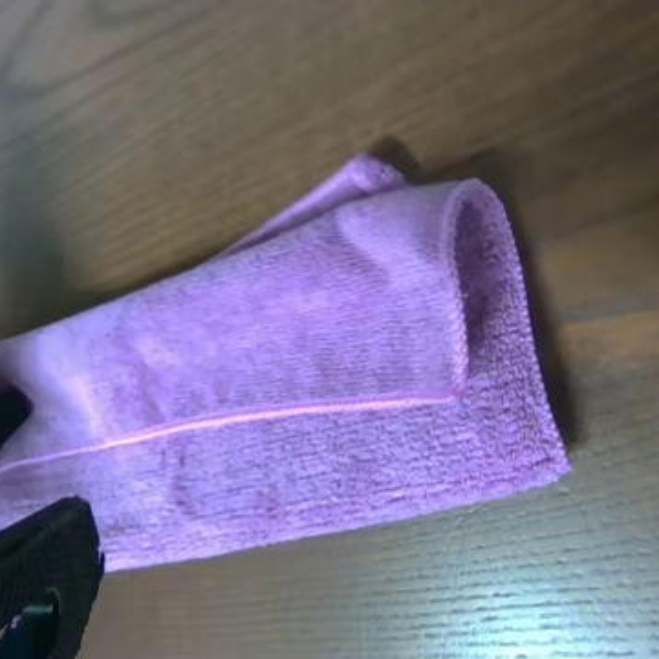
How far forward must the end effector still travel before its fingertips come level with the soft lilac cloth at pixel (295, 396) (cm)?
10.9 centimeters

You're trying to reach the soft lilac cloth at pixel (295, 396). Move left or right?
Left

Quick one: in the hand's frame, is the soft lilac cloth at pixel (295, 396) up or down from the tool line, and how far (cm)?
Down by 3.8 centimeters

